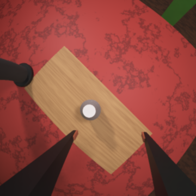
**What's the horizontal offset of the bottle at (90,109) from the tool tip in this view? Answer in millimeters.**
About 55 mm left.

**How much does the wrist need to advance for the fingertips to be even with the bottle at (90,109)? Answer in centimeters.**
15.4 cm.

